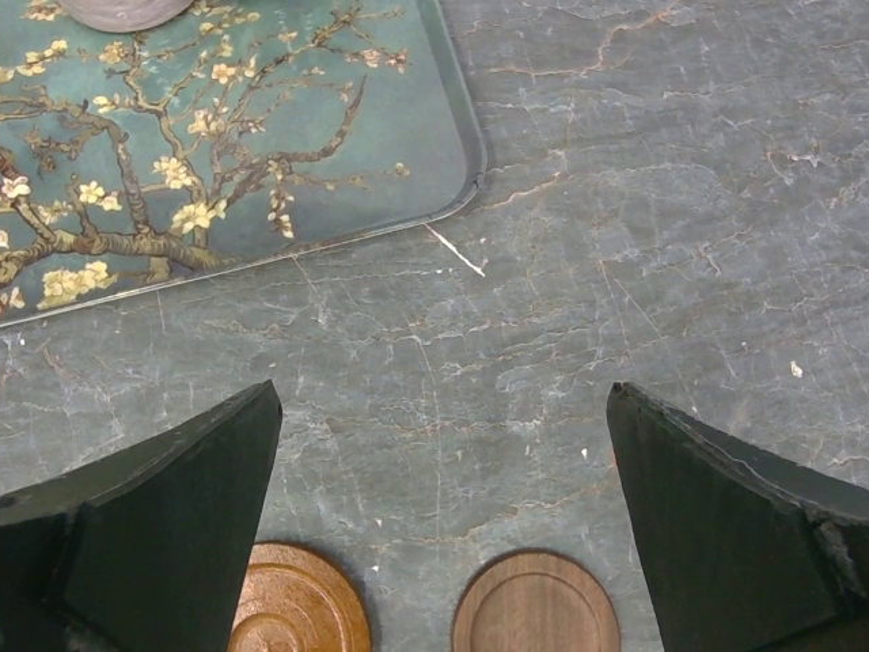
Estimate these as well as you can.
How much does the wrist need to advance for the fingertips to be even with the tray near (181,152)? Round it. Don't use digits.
Twenty-four centimetres
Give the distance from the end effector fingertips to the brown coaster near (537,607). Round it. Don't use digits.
Twenty-one centimetres
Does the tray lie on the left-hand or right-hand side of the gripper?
Left
